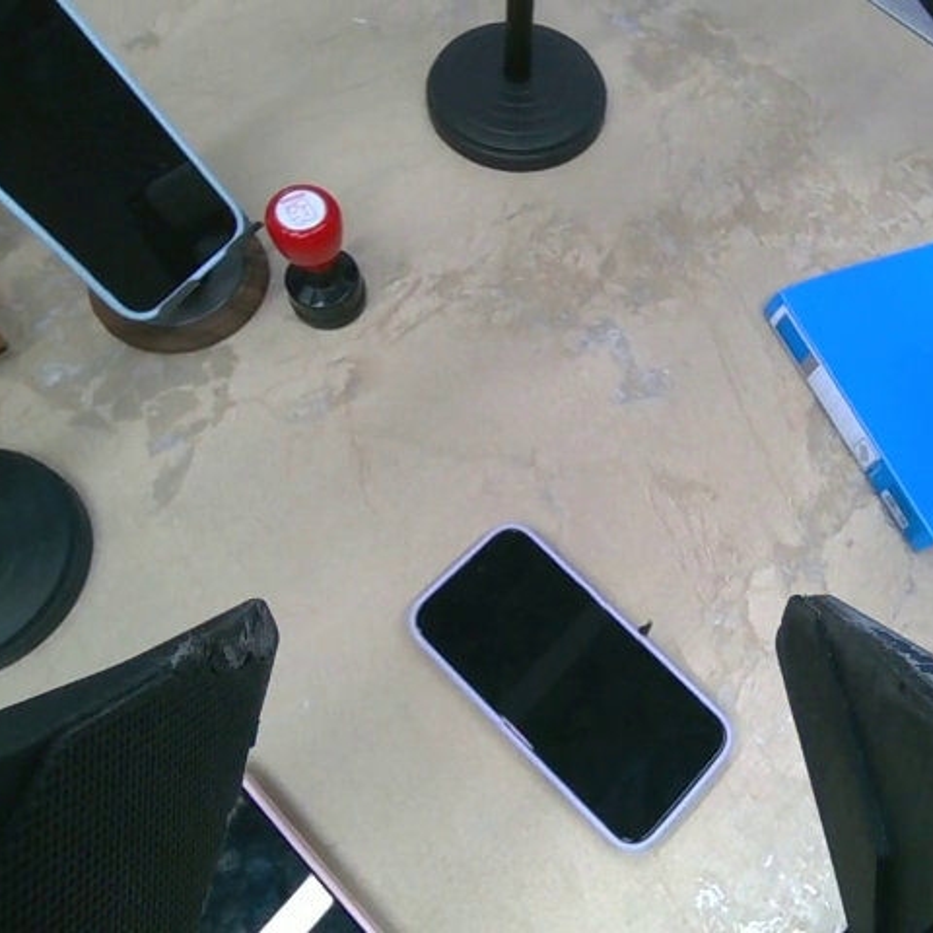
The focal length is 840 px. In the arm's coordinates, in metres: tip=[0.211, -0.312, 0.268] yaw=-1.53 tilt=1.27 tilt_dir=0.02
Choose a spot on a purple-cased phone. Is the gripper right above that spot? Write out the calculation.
Purple-cased phone: at (568, 685)
Going straight down, the gripper lands at: (530, 767)
Offset right in the picture: about 0.016 m
Offset up in the picture: about 0.035 m
Picture right, in the arm's axes = (cos(yaw), sin(yaw)) = (cos(-1.53), sin(-1.53)) = (0.041, -0.999)
Picture up, in the arm's axes = (-sin(yaw), cos(yaw)) = (0.999, 0.041)
Move = offset right * picture right + offset up * picture up = 0.016 * (0.041, -0.999) + 0.035 * (0.999, 0.041) = (0.036, -0.015) m
Goal = tip + move = (0.211, -0.312) + (0.036, -0.015) = (0.247, -0.327) m
Length of the move = sqrt(0.036^2 + (-0.015)^2) = 0.039 m
Lined up (within 0.02 m)? 0.039 >= 0.02, so no
